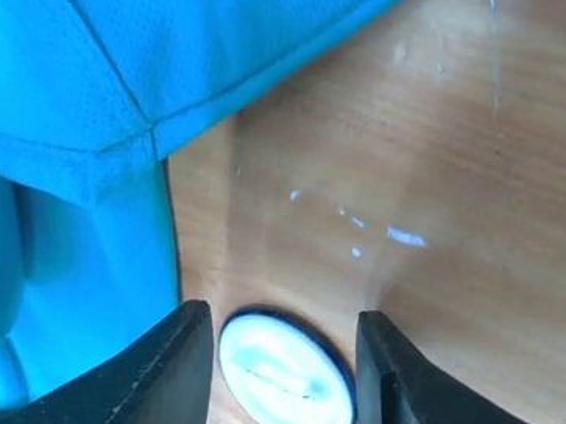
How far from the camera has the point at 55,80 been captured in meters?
0.136

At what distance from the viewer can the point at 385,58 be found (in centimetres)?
11.9

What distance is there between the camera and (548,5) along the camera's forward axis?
0.100 m

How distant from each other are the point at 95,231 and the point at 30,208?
1.06 inches

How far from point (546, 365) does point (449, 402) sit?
0.167 feet

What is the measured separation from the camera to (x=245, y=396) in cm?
18.3

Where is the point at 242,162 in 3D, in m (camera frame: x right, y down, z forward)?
(-0.009, -0.011, 0.150)

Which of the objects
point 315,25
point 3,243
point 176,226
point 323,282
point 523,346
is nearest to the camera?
point 315,25

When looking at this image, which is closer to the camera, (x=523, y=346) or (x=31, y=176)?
(x=523, y=346)

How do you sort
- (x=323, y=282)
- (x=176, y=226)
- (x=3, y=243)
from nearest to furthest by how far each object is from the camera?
(x=323, y=282) → (x=176, y=226) → (x=3, y=243)

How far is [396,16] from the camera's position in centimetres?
11.5

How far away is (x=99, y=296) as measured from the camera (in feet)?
0.656

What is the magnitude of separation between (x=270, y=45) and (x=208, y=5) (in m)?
0.013

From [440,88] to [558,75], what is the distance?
20 mm

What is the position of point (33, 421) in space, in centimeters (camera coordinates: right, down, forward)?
(-3.1, 2.6, 8.2)

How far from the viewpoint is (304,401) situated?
16.9 cm

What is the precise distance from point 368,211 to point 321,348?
0.041m

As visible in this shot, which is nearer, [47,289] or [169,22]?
[169,22]

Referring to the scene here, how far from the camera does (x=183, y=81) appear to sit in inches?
5.06

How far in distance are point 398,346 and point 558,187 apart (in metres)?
0.038

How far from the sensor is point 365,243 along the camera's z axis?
0.141 metres

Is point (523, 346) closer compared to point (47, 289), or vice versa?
point (523, 346)

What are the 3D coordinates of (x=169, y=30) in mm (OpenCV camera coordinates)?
(-20, -33, 123)
